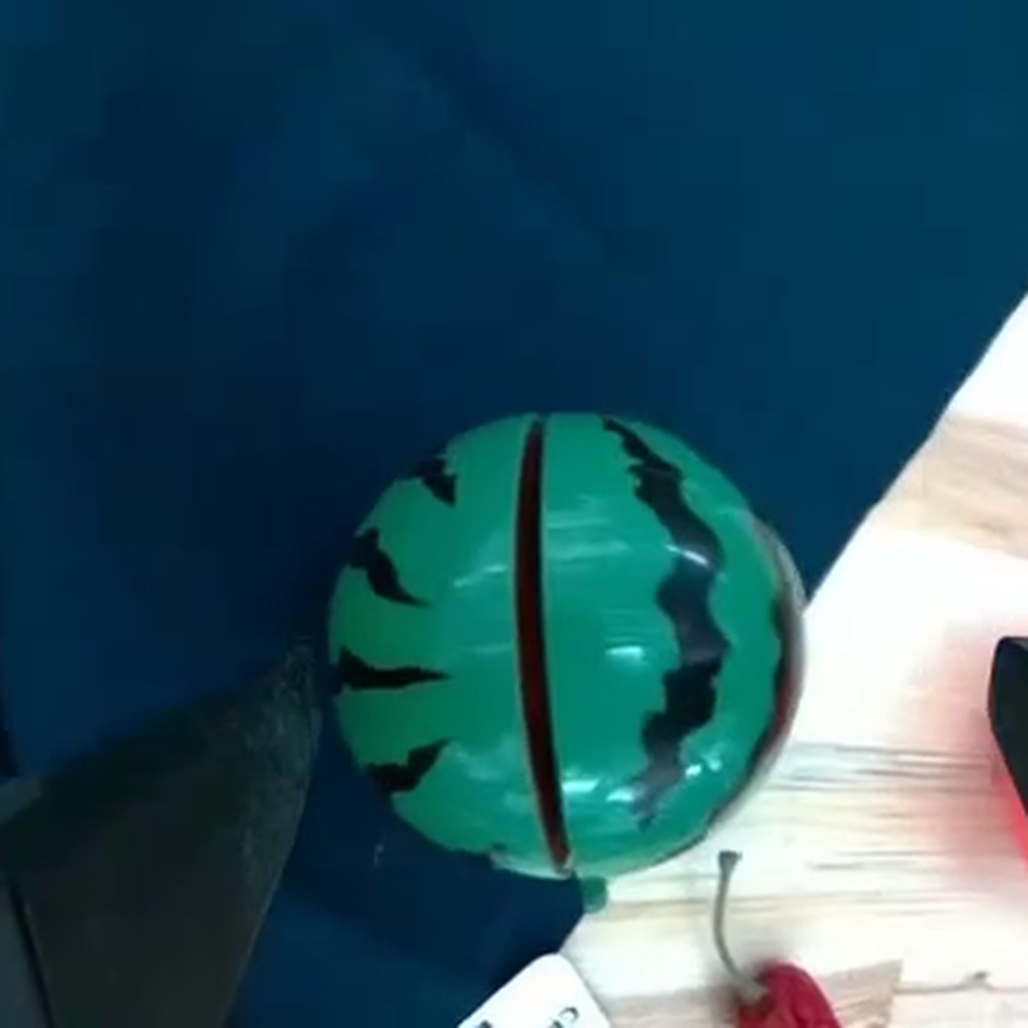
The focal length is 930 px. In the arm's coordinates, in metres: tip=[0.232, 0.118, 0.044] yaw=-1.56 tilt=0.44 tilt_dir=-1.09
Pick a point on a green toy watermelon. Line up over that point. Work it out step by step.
Green toy watermelon: at (566, 615)
Spot straight below the gripper: (651, 684)
Error right in the image ≈ -0.012 m
Error up in the image ≈ 0.010 m
Image right, in the arm's axes = (cos(yaw), sin(yaw)) = (cos(-1.56), sin(-1.56)) = (0.011, -1.000)
Image up, in the arm's axes = (-sin(yaw), cos(yaw)) = (1.000, 0.011)
Move = error right × image right + error up × image up = -0.012 × (0.011, -1.000) + 0.010 × (1.000, 0.011) = (0.010, 0.012) m
Goal = tip + move = (0.232, 0.118) + (0.010, 0.012) = (0.242, 0.130) m
Length of the move = √(0.010² + 0.012²) = 0.016 m
Lined up before moving (within 0.02 m)? 0.016 < 0.02, so yes
